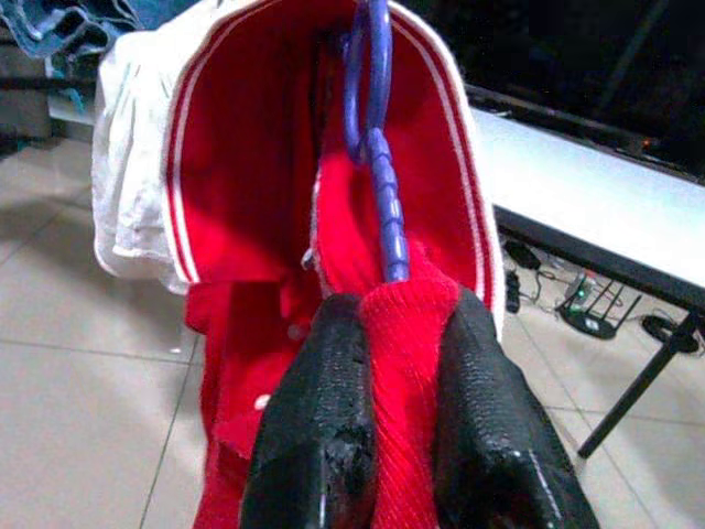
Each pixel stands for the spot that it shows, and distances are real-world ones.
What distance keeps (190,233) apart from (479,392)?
0.168 metres

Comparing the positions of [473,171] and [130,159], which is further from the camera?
[130,159]

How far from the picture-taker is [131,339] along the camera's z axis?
1129mm

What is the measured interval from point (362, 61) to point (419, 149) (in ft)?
0.093

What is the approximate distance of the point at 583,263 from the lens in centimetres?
38.6

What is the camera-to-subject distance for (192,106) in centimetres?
17.7

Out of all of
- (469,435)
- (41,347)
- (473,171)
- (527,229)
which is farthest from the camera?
(41,347)

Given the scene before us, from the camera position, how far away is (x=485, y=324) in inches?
2.87

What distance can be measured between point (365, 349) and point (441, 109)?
0.079 meters

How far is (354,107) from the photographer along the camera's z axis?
0.400 feet

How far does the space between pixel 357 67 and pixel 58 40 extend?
1.771 feet

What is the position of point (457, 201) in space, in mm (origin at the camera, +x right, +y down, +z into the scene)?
(29, -16, 123)

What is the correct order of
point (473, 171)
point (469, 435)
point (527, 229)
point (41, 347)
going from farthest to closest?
1. point (41, 347)
2. point (527, 229)
3. point (473, 171)
4. point (469, 435)

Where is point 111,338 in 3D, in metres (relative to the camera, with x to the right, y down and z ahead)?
(-0.603, 0.195, 1.115)

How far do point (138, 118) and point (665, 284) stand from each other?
1.725 feet

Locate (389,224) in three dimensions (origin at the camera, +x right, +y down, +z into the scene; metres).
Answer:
(0.008, -0.008, 0.099)

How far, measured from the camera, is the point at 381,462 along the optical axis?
2.53 inches

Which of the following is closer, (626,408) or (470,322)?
(470,322)

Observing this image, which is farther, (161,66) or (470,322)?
(161,66)

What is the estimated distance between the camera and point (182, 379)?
1064 millimetres

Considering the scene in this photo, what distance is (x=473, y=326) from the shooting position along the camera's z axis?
0.235 feet

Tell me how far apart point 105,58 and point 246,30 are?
0.431 metres

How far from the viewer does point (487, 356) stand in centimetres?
6.6
